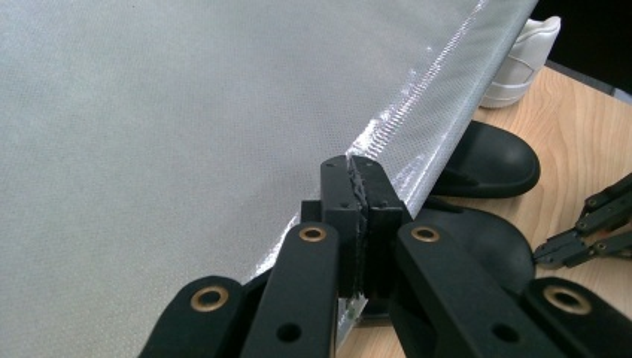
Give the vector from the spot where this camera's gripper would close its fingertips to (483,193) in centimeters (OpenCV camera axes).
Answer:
(14.7, 1.1, 19.0)

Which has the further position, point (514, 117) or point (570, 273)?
point (514, 117)

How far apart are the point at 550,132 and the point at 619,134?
9.1 cm

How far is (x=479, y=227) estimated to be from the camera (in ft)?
0.965

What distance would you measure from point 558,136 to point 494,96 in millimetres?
95

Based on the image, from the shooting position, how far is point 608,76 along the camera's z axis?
1111 mm

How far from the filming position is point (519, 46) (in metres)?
0.338

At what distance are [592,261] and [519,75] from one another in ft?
0.683

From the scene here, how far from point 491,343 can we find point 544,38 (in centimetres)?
39.4

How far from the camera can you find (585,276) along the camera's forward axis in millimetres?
308

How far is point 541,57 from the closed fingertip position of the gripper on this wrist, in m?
0.359

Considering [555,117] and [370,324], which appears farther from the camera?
[555,117]

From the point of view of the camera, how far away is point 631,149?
391 mm

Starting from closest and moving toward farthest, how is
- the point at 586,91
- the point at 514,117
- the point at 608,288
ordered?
the point at 608,288 < the point at 514,117 < the point at 586,91

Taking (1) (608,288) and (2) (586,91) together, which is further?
(2) (586,91)

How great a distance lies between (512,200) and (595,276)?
9.9 centimetres

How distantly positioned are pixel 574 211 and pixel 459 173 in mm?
156

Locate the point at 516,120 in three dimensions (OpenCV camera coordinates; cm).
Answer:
(24.9, -7.4, 40.0)

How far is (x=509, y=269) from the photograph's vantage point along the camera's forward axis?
0.913 ft

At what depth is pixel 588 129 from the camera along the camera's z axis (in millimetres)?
402

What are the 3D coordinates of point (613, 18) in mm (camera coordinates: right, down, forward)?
(928, -501, 1007)

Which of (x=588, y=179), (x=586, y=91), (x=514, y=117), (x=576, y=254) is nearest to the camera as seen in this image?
(x=576, y=254)

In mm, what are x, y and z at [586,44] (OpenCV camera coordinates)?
(914, -457, 1085)

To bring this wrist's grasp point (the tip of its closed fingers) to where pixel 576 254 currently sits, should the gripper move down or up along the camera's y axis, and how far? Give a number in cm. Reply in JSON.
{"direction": "down", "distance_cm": 6.1}

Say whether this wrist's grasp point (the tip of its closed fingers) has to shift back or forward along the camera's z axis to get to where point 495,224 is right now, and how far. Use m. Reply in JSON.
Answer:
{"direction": "forward", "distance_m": 0.185}

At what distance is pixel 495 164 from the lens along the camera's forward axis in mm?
311

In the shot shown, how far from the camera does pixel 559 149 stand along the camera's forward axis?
382mm
